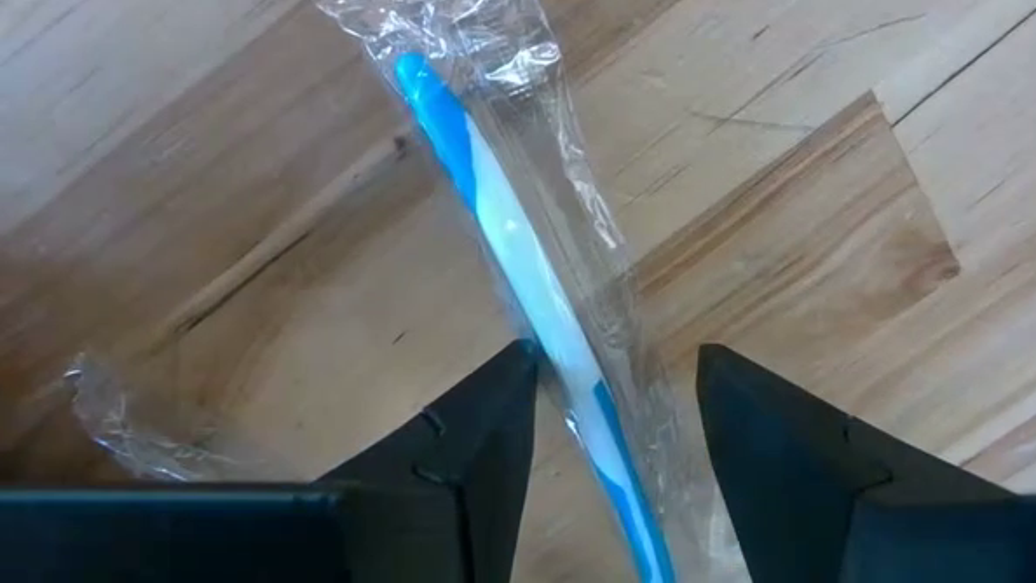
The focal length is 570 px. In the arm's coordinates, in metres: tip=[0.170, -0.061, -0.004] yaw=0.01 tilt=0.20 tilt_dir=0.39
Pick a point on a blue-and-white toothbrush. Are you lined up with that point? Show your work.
Blue-and-white toothbrush: at (463, 149)
Where the gripper would land: (613, 371)
Offset right in the picture ≈ -0.027 m
Offset up in the picture ≈ 0.043 m
Picture right, in the arm's axes = (cos(yaw), sin(yaw)) = (cos(0.01), sin(0.01)) = (1.000, 0.010)
Picture up, in the arm's axes = (-sin(yaw), cos(yaw)) = (-0.010, 1.000)
Move = offset right × picture right + offset up × picture up = -0.027 × (1.000, 0.010) + 0.043 × (-0.010, 1.000) = (-0.027, 0.043) m
Goal = tip + move = (0.170, -0.061) + (-0.027, 0.043) = (0.143, -0.018) m
Length of the move = √((-0.027)² + 0.043²) = 0.051 m
Lined up (within 0.02 m)? 0.051 ≥ 0.02, so no
